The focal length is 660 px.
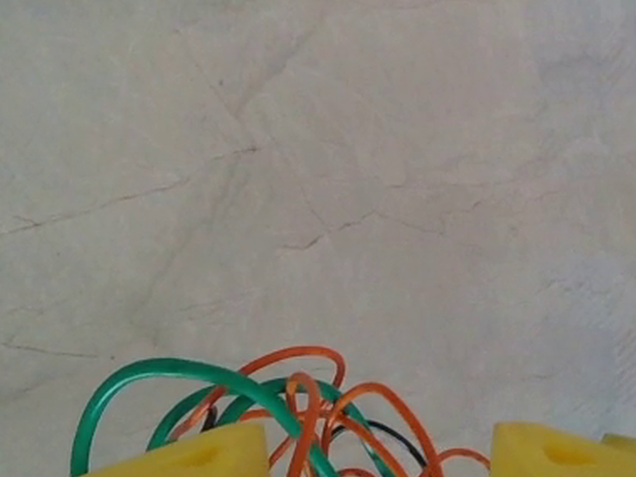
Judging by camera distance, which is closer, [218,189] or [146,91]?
[146,91]

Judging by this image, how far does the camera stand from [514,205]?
1.441 feet

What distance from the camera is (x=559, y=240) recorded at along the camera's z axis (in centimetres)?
48.6

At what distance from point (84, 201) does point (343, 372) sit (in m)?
0.148

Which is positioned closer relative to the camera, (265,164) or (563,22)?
(265,164)

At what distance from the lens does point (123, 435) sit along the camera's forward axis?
0.248 meters

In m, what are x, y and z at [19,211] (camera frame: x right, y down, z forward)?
(-0.097, -0.009, 0.222)

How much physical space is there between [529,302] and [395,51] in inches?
8.21

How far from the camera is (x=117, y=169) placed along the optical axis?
0.245 m

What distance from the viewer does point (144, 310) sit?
0.833ft

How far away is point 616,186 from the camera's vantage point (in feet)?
1.841

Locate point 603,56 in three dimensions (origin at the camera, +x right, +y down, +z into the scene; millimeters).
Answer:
(247, -158, 544)

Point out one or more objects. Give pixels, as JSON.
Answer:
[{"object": "cables", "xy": [380, 387]}]

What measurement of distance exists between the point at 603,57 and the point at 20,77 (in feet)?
1.585

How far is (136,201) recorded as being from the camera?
251mm

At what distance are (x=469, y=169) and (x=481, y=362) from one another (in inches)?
4.78

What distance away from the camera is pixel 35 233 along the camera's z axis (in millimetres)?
226

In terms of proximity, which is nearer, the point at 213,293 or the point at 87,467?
the point at 87,467
